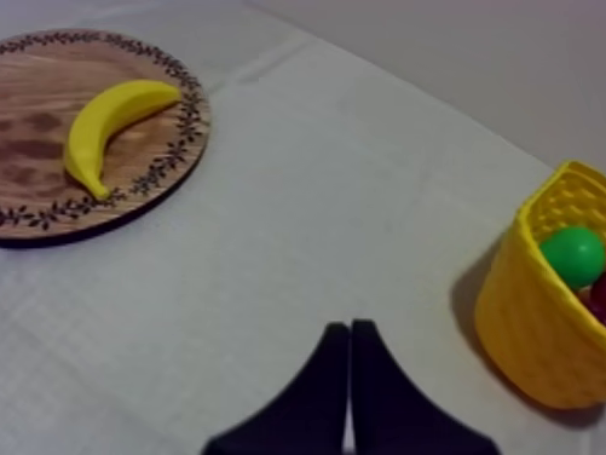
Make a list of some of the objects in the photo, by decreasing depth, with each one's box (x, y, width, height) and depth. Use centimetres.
green ball: [539, 226, 67, 63]; 42.2 cm
yellow banana: [64, 80, 116, 120]; 34.4 cm

